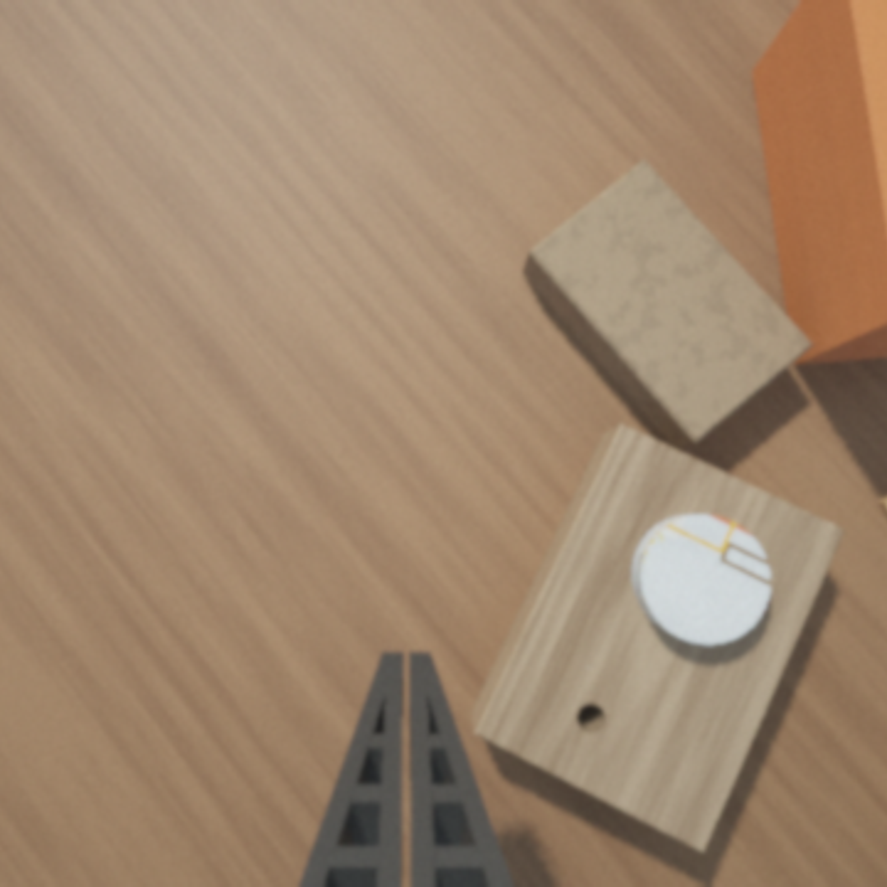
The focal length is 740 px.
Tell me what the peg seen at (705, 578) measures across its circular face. Approx. 29 mm.
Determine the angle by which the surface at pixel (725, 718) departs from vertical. Approx. 90°.
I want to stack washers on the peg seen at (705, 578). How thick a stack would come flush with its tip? Approx. 8 mm.
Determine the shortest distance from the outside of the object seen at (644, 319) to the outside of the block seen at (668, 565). Approx. 5 mm.
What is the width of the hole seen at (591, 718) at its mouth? Approx. 7 mm.
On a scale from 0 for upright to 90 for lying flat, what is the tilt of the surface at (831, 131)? Approx. 0°.
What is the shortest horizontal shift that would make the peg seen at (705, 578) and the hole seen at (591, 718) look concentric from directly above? Approx. 41 mm.
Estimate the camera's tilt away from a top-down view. Approx. 6°.
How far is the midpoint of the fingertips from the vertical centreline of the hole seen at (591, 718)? Approx. 45 mm.
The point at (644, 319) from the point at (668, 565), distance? Approx. 62 mm.
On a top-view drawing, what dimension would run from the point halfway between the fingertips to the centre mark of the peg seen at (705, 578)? Approx. 67 mm.
